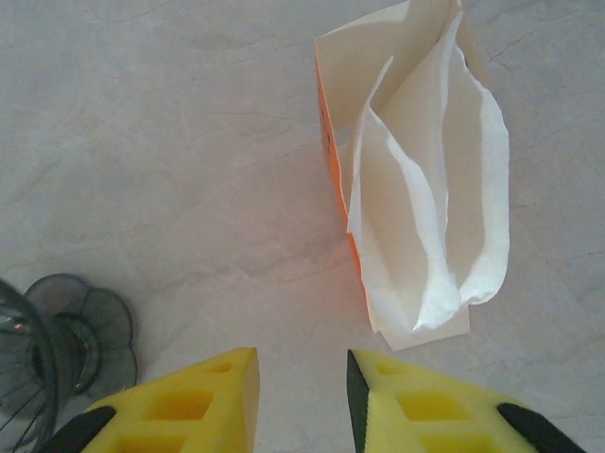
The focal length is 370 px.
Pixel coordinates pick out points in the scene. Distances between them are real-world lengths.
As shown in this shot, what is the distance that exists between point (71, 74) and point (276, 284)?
20.1 centimetres

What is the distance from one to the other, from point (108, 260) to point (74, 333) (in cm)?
4.7

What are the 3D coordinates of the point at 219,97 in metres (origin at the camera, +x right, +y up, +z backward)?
(-0.051, 0.084, -0.240)

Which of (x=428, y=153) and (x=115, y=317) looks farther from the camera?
(x=115, y=317)

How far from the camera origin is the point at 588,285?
0.21m

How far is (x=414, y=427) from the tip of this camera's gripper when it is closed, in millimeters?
39

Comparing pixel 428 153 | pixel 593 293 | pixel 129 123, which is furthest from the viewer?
pixel 129 123

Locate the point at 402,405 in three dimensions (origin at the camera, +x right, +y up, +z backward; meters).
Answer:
(0.019, -0.033, -0.068)

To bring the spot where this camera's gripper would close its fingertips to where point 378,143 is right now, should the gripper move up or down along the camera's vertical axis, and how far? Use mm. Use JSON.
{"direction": "up", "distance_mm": 62}

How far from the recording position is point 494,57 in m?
0.23

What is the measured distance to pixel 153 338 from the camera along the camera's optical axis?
0.23m

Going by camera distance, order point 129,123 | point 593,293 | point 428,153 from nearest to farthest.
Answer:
point 428,153 < point 593,293 < point 129,123

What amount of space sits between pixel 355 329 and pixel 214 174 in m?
0.13

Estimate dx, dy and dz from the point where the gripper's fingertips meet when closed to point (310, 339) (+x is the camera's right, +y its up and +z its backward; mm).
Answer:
(6, -31, -126)

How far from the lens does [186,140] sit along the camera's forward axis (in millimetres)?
238

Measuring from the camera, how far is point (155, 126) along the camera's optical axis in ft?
0.79

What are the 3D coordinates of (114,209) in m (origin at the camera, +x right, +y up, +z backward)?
(-0.118, 0.011, -0.238)

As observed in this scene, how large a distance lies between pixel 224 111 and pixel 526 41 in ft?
0.63

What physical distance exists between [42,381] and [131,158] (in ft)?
0.47

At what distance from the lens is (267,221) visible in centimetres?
22.8

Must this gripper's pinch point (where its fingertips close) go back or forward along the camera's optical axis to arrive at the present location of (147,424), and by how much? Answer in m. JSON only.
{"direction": "back", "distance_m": 0.034}

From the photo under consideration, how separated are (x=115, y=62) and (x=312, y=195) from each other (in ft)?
0.53

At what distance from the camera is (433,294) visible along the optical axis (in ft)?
0.48

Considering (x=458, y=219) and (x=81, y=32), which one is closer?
(x=458, y=219)

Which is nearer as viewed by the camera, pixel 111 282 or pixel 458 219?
pixel 458 219

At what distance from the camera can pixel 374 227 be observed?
0.14 meters

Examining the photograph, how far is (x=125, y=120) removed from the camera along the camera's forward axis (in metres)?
0.24
